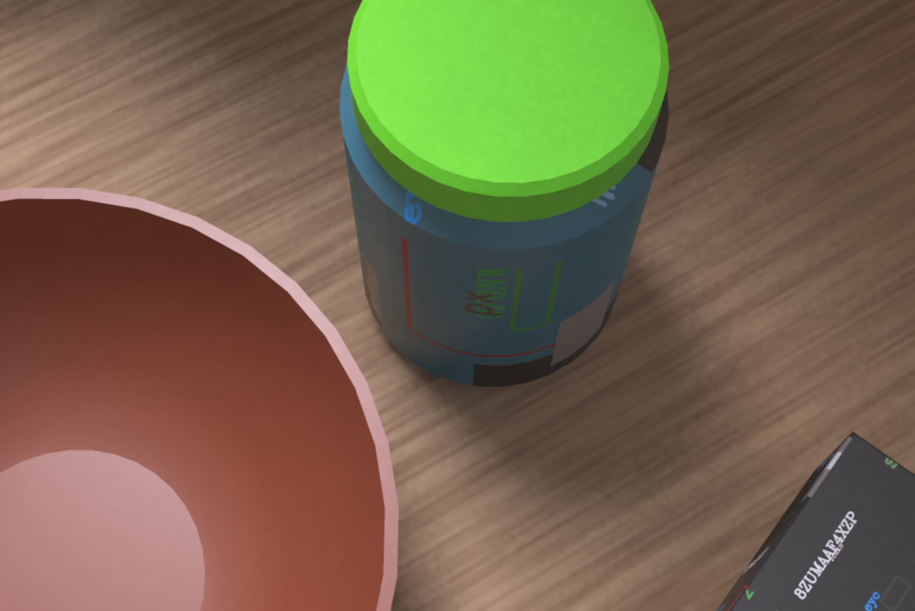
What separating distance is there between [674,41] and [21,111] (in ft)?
0.657

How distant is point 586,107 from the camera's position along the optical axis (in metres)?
0.259

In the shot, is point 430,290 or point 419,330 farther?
point 419,330

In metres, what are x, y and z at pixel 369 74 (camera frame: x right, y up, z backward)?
(-0.018, 0.047, -0.262)

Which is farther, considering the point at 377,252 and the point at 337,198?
the point at 337,198

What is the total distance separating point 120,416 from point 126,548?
3.5 cm

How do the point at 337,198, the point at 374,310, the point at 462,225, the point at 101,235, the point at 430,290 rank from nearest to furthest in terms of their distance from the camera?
the point at 462,225 → the point at 430,290 → the point at 101,235 → the point at 374,310 → the point at 337,198

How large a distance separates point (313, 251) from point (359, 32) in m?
0.114

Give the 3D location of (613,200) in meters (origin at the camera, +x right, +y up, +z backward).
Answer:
(0.033, 0.022, -0.271)

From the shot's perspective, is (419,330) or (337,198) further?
(337,198)

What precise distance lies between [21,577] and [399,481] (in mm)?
99

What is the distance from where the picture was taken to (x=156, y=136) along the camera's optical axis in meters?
0.384

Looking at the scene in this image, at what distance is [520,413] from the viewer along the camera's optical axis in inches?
13.81

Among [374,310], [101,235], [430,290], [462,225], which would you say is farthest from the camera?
[374,310]

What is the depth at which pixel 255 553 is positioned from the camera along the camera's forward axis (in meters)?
0.327

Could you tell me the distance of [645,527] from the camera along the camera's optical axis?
339mm

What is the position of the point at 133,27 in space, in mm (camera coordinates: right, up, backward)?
(-101, 86, -399)

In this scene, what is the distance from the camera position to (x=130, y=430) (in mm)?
342

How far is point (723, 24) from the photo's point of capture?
40.2 cm

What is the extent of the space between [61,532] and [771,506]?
18.6cm

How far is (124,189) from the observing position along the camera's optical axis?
37.7 cm

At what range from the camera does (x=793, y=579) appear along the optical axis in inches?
11.66

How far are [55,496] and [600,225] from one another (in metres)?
0.164
